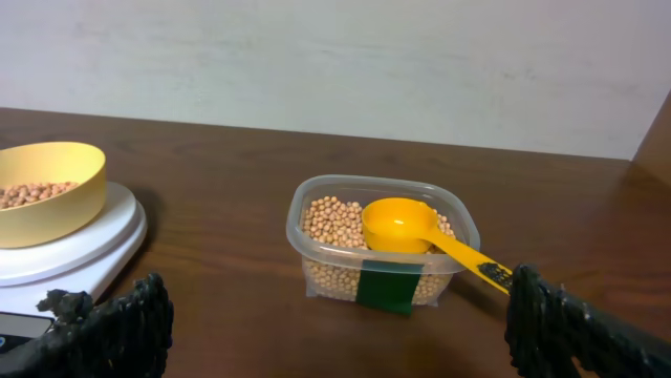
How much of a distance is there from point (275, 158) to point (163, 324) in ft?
1.463

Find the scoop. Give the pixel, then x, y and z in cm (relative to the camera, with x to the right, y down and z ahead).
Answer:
(419, 233), at (7.3, 3.9, 28.5)

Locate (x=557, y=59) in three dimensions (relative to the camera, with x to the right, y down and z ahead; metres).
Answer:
(0.365, -0.207, 0.547)

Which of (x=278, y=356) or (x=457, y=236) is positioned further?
(x=457, y=236)

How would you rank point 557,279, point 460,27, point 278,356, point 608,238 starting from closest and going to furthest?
point 278,356 < point 557,279 < point 608,238 < point 460,27

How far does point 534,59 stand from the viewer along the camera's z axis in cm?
54.8

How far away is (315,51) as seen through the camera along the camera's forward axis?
21.42 inches

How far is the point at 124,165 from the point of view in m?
0.478

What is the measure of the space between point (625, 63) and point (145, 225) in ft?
2.419

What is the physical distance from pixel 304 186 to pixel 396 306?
0.437 feet

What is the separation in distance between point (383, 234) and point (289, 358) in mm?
125

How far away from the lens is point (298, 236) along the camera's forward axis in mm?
263

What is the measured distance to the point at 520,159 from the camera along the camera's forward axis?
598 millimetres

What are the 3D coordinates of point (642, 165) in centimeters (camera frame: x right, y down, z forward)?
(56.4, -4.0, 61.4)

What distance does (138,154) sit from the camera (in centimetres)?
50.4

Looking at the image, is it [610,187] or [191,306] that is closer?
[191,306]

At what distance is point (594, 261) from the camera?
37.3 cm

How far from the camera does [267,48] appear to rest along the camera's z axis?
542mm
